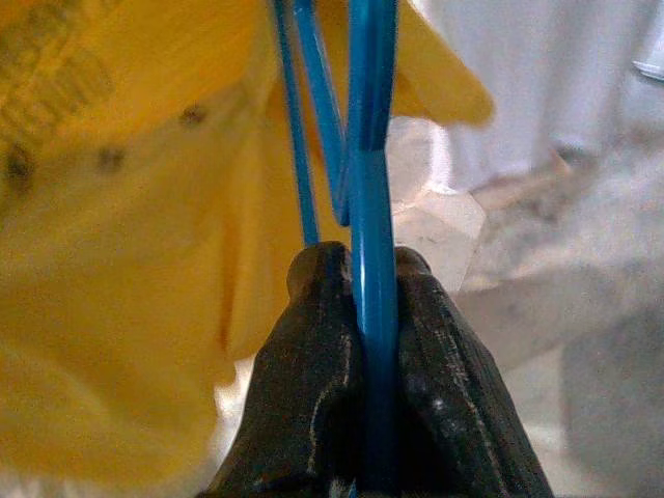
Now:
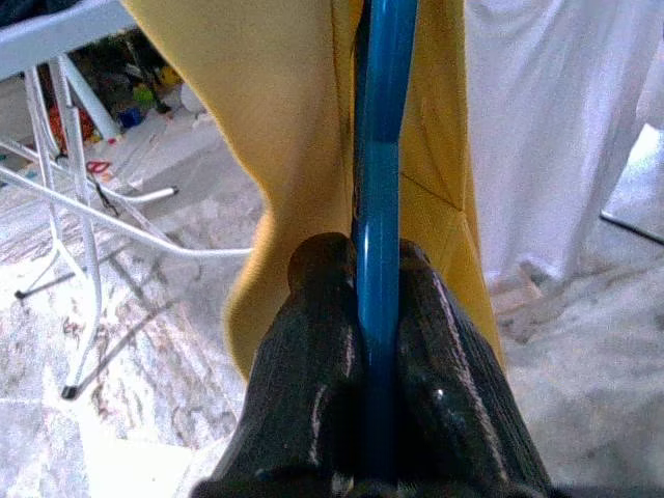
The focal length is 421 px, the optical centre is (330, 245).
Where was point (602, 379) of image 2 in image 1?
[640, 249]
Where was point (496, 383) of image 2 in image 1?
on the gripper
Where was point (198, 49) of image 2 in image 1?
moved
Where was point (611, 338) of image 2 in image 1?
[651, 208]
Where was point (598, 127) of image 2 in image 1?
out of view
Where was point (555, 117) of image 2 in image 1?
out of view
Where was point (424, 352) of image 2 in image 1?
on the gripper
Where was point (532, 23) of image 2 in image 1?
out of view
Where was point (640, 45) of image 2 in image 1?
out of view
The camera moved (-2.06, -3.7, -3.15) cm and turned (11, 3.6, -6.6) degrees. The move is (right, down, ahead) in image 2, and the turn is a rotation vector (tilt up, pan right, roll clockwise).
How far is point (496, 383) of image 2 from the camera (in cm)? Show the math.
In image 1: it moves with the camera, so can't triangulate
Estimated depth ≈ 5.9 cm
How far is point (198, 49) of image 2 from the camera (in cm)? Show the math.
In image 1: it moved, so can't triangulate
Estimated depth ≈ 7.2 cm
